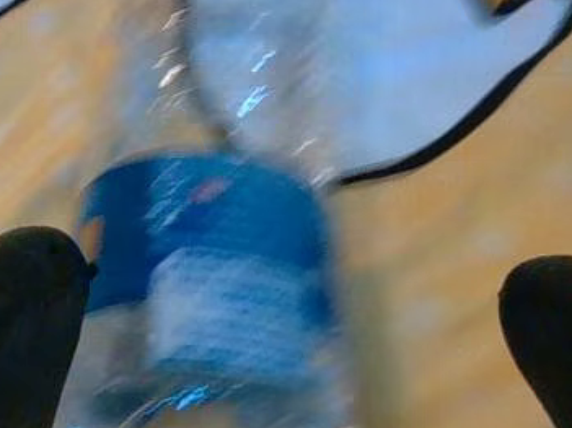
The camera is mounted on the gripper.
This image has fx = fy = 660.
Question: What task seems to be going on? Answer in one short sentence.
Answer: The gripper seems to be moving in to pick up a clear plastic bottle.

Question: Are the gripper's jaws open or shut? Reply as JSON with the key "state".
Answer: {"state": "open"}

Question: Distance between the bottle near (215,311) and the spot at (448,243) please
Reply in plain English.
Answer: roughly 7.9 centimetres

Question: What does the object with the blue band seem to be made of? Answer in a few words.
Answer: Clear plastic

